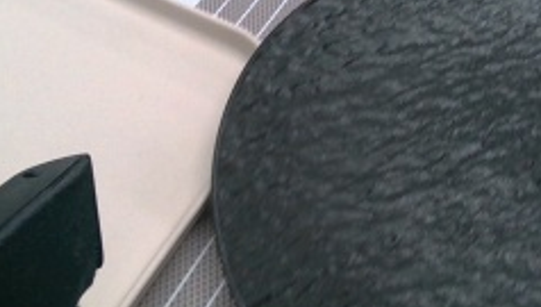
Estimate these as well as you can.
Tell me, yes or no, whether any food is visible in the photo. No, there is no food visible in the photo.
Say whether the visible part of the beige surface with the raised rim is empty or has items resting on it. The visible part looks empty, with nothing resting on it.
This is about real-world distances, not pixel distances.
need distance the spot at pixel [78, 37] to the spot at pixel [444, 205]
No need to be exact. The distance is about 7 in.
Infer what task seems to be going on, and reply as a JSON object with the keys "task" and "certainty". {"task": "possibly handling or arranging tableware on a table, though no object is visibly being held", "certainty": "low"}
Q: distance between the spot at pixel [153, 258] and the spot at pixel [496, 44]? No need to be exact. Close to 6 in.
